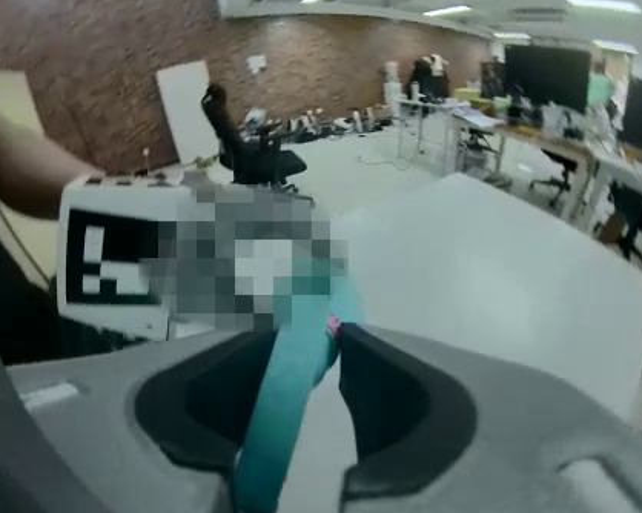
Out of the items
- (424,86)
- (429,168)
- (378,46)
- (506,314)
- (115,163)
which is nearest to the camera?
(506,314)

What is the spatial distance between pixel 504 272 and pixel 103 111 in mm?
5024

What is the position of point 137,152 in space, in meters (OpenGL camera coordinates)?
(-3.237, 1.680, -3.098)

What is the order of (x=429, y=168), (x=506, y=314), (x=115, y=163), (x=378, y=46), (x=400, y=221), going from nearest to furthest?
(x=506, y=314) < (x=400, y=221) < (x=429, y=168) < (x=115, y=163) < (x=378, y=46)

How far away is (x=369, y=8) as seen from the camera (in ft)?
9.861

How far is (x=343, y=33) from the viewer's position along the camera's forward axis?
3.284 meters

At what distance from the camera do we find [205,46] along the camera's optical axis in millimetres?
2584

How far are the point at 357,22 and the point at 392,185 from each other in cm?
414.0

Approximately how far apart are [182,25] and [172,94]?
47.94 inches

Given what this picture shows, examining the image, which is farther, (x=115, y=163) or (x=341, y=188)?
(x=115, y=163)

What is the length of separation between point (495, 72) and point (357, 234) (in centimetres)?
195.5

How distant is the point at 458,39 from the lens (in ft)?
13.331

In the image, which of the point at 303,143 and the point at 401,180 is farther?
the point at 303,143

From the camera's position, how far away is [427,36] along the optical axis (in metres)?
3.871

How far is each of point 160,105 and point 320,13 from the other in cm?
341.7

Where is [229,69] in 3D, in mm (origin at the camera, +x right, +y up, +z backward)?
(-1585, 3154, -2988)

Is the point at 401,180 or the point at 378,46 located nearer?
the point at 401,180

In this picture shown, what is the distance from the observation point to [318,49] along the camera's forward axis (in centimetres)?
334.6

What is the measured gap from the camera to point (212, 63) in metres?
2.810

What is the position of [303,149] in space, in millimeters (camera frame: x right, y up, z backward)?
(-270, 1657, -3343)

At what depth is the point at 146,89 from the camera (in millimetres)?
2589

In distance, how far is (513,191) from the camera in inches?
74.08

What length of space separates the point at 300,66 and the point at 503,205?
15.037 ft
